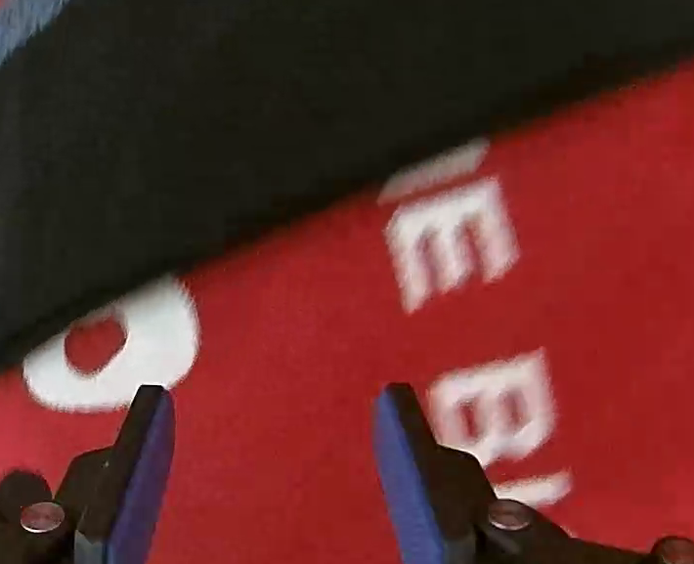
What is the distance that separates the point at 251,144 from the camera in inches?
7.96

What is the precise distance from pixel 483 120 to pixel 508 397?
0.083 m

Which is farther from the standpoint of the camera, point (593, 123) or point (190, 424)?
point (190, 424)

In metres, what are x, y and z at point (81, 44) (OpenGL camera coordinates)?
(-0.115, 0.105, -0.231)

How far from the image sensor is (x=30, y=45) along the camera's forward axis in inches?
9.67

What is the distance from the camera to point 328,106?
0.190 m

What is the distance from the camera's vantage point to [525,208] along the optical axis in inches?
6.81

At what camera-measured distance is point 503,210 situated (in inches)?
6.89

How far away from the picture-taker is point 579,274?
0.555 feet

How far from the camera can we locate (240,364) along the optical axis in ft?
0.705

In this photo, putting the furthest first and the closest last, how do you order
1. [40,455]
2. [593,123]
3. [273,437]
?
[40,455]
[273,437]
[593,123]

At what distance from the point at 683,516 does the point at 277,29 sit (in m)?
0.213

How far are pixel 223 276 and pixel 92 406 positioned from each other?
0.097 m

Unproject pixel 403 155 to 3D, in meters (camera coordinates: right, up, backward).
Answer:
(0.018, 0.039, -0.183)

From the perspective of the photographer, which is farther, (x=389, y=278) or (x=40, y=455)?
(x=40, y=455)

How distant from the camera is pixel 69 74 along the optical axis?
0.236 m

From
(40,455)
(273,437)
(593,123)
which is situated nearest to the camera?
(593,123)

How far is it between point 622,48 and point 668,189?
43 millimetres

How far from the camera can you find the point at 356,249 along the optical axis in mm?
194

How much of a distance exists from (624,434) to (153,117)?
0.201m

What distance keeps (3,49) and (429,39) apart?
22.1 cm

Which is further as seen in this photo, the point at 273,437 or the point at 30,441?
the point at 30,441

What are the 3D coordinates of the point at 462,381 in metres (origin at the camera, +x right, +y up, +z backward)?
(0.036, -0.030, -0.180)
